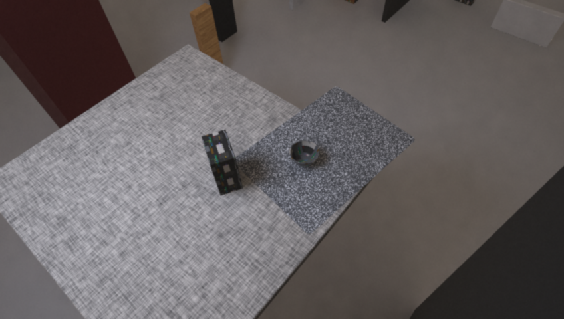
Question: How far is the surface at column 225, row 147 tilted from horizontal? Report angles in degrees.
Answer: 0°.

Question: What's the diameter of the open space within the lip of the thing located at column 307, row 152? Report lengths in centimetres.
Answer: 7.7 cm.

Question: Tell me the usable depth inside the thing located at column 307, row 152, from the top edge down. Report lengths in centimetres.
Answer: 3.8 cm.

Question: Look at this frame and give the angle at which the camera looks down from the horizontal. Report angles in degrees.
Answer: 54°.

